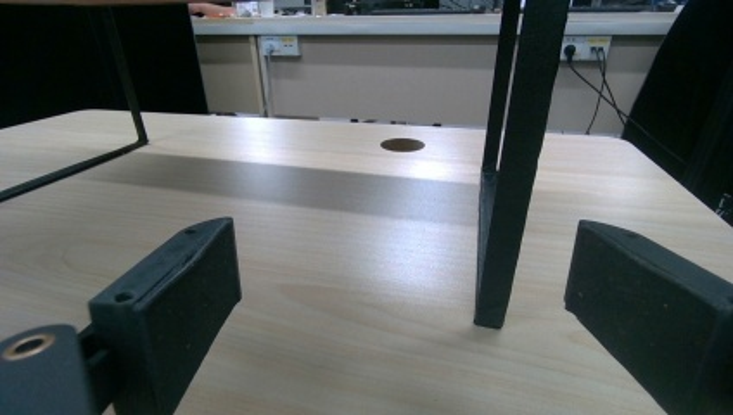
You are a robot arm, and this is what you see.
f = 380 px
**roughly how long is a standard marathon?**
a marathon is about 42.2 kilometres long.

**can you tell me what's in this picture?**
a robot gripper's two dark jaws are open over a light wood table where a black-legged stand is sitting, with a desk and wall sockets in the background.

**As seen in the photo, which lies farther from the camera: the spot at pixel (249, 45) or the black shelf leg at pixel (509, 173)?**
the spot at pixel (249, 45)

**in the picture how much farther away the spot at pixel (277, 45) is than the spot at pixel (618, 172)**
79.9 centimeters

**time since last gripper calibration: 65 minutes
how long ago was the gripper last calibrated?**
it was last calibrated 65 minutes ago.

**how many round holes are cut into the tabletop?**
just one

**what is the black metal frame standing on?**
a light wood tabletop

